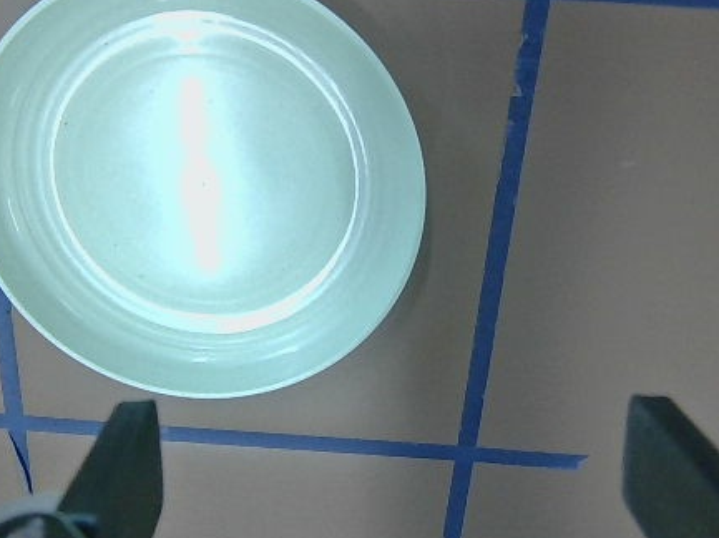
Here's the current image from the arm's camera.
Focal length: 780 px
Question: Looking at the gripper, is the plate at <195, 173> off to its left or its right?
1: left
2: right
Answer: 1

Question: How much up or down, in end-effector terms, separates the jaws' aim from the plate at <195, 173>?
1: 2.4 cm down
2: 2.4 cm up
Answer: 2

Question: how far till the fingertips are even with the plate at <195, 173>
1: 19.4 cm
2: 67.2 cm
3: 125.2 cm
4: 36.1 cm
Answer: 1

